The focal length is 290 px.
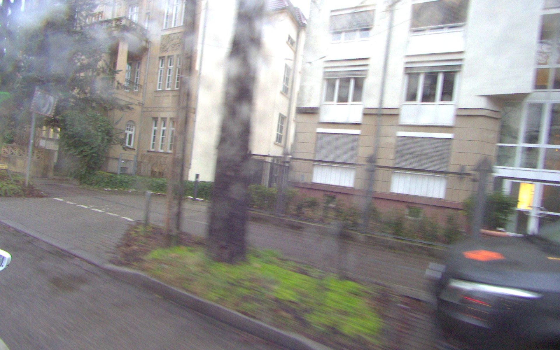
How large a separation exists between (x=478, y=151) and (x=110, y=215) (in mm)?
13041

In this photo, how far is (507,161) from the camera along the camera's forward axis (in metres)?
12.2

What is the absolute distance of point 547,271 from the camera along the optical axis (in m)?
2.22

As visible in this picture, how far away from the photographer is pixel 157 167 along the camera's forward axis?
18.8 meters

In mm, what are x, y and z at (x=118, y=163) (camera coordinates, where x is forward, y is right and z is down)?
(18913, -10686, -1250)

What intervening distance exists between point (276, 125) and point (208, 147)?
5932 millimetres

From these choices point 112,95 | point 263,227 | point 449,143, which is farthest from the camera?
point 112,95

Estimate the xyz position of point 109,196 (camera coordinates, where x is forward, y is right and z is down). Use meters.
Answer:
(11.04, -6.60, 0.49)

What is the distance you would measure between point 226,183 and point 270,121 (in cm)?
1864

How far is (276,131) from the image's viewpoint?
2289cm

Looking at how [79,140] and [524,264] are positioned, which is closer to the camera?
[524,264]

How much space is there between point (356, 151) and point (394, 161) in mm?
1734

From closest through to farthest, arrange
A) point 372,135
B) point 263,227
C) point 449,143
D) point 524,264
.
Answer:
point 524,264 → point 263,227 → point 449,143 → point 372,135

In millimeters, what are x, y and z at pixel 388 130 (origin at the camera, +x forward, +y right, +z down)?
(12884, 4803, -2262)

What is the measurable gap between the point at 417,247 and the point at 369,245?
1.10 meters

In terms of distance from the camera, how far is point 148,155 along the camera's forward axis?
19.7m

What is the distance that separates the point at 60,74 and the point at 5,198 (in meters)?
7.94

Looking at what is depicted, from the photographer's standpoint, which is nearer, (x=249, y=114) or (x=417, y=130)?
(x=249, y=114)

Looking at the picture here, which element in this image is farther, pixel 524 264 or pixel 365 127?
pixel 365 127

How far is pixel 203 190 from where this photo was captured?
15979 millimetres

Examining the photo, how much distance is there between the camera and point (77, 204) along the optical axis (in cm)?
877

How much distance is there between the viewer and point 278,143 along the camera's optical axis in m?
23.3

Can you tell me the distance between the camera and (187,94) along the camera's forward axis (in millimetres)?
4859
